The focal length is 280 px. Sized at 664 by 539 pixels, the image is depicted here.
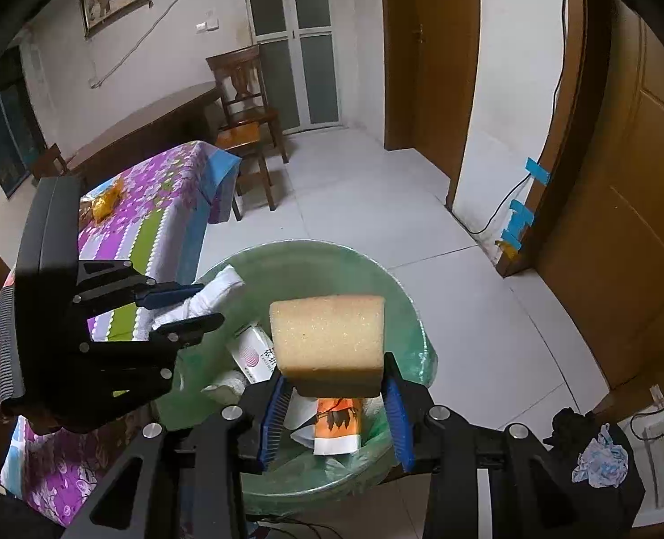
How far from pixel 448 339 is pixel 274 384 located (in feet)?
3.370

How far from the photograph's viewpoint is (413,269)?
121.2 cm

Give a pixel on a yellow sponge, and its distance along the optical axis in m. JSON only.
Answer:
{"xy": [330, 345], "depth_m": 0.088}

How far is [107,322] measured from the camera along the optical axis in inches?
8.79

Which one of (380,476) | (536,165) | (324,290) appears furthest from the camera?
(536,165)

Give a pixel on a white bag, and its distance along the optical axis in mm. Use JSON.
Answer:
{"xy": [202, 296], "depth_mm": 198}

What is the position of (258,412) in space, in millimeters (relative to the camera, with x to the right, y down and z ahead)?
(-23, 43, 73)

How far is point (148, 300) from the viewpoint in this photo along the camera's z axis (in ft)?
0.559

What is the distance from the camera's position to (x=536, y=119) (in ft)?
2.199

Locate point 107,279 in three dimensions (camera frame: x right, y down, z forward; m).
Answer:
(-0.172, 0.004, 0.157)

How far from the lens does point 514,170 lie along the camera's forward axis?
887 millimetres

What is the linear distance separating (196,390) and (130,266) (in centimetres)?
15.3

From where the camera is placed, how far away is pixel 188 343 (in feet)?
0.565

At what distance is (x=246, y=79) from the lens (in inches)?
68.31

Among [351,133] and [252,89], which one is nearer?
[252,89]

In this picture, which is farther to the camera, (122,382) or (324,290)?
(324,290)

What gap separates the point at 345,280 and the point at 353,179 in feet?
5.212

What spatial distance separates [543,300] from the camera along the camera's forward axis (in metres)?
1.013

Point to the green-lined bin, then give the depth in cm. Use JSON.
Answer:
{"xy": [421, 338], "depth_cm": 20.6}

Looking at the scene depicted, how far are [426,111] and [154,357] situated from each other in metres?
2.090
